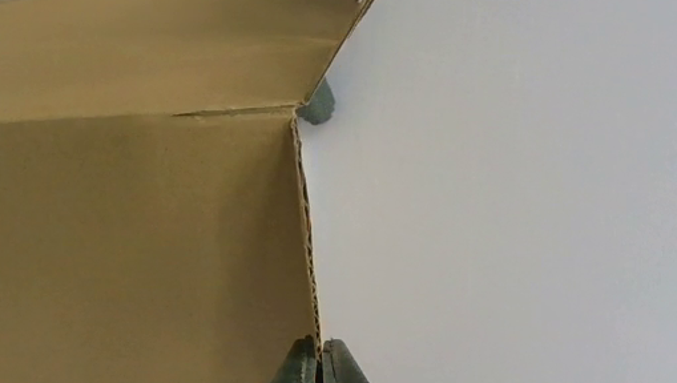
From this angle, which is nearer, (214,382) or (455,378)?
(214,382)

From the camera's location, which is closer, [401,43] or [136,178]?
[136,178]

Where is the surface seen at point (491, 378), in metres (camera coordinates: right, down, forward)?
(0.182, 0.223, 0.677)

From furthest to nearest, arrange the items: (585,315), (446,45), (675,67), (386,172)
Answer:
(386,172) → (446,45) → (585,315) → (675,67)

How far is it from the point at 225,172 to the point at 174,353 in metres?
0.06

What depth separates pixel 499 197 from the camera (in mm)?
664

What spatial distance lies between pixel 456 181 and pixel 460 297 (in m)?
0.14

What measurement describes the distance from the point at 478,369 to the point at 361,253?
0.682 ft

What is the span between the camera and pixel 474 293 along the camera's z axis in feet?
2.25

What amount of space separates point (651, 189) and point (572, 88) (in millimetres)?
131

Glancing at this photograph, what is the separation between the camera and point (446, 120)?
0.70m

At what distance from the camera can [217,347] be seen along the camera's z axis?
0.15 m

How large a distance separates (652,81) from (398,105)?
11.03 inches

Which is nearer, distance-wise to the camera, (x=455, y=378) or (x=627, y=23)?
(x=627, y=23)

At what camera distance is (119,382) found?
16.5cm

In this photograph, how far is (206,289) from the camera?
0.15m

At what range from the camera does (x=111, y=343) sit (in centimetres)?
16.1

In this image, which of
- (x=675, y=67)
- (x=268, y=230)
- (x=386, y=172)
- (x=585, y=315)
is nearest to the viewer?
(x=268, y=230)

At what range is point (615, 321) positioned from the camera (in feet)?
1.98

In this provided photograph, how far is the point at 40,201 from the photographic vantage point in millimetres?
154

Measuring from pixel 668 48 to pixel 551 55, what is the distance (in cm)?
11.0

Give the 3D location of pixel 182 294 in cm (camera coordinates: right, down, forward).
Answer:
(-4.2, 2.8, 15.2)

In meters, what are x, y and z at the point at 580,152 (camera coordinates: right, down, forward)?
(0.256, -0.041, 0.617)
